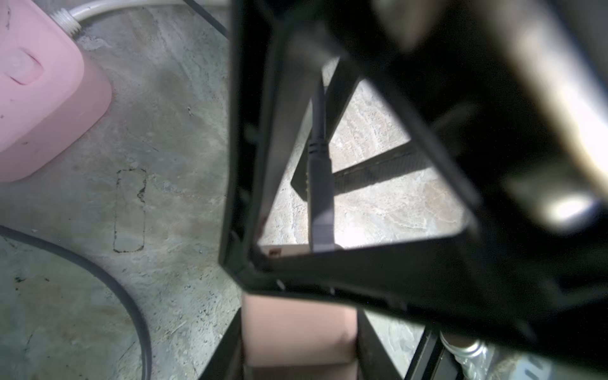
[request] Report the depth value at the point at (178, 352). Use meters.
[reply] around 0.146 m
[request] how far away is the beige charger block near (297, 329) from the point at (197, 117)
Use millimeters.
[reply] around 157 mm
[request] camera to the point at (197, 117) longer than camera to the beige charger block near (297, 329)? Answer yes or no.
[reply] yes
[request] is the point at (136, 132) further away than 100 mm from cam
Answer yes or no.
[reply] yes
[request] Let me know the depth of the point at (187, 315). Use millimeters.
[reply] around 149 mm
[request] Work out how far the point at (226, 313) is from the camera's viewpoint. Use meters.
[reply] around 0.154 m
